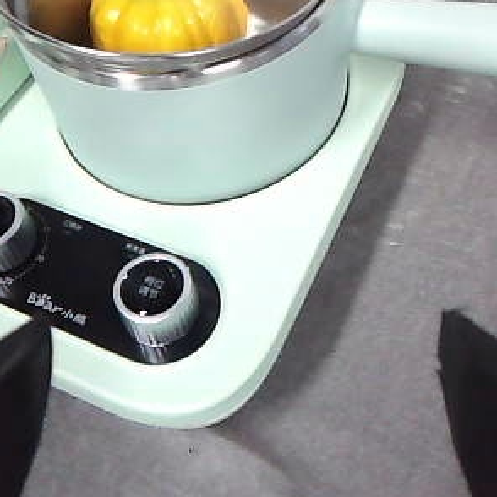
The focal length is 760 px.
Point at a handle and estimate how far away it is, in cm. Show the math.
Pixel: (462, 36)
Edge pixels: (446, 68), (454, 2)
Size in pixels = sqrt((454 - 446)^2 + (68 - 2)^2) = 66 px
True size ≈ 2.8 cm
Depth = focal length * true size / size in pixels = 760 * 2.8 / 66 = 32.2 cm
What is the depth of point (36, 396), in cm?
11.4
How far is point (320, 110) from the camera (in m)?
0.347
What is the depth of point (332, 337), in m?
0.365
